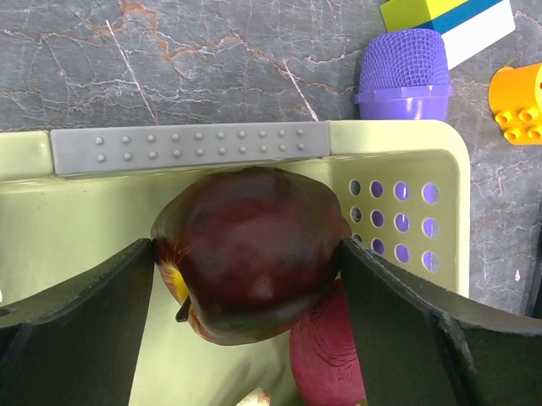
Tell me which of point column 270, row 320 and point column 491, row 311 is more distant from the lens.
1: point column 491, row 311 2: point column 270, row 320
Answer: 2
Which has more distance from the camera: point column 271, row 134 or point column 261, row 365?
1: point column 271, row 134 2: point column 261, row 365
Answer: 2
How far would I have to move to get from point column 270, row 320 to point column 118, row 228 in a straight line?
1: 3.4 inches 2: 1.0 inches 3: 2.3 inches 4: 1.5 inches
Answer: 1
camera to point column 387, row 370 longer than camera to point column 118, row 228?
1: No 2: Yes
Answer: 1
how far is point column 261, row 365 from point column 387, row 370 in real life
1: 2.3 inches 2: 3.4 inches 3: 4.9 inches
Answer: 3
